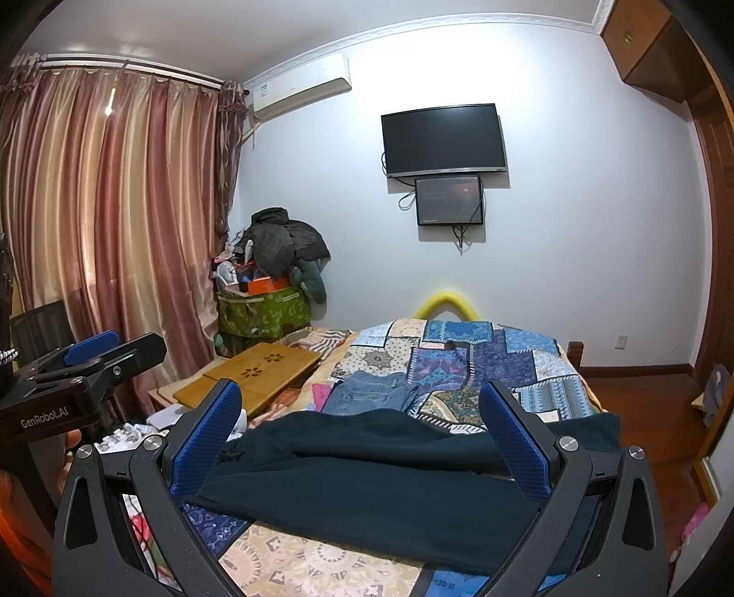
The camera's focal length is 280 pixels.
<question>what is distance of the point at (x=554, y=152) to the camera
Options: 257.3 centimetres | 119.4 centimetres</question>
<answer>119.4 centimetres</answer>
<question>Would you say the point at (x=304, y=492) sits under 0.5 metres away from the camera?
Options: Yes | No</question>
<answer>Yes</answer>
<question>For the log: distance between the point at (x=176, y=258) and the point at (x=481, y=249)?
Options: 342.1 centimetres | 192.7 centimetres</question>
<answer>192.7 centimetres</answer>
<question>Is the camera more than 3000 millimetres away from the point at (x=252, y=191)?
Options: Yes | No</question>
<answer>No</answer>
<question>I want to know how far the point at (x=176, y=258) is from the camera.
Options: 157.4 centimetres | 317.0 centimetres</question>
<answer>157.4 centimetres</answer>
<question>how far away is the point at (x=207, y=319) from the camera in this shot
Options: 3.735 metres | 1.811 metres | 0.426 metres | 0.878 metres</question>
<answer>1.811 metres</answer>
